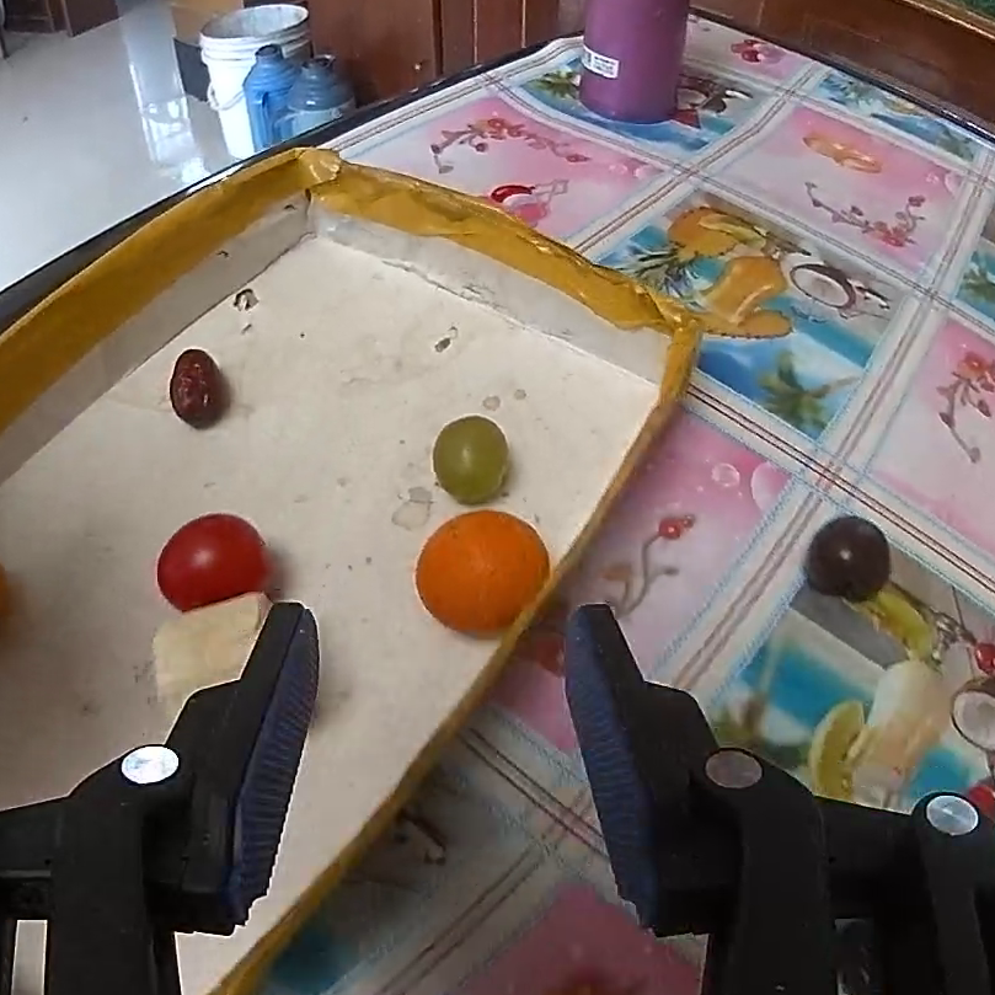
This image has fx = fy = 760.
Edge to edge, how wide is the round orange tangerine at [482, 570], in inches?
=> 1.2
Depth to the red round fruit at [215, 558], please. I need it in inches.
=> 7.7
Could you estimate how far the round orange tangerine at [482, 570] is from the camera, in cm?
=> 18.6
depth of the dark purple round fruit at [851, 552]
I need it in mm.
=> 196
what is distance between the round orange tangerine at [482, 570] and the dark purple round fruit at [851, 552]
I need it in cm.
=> 11.1
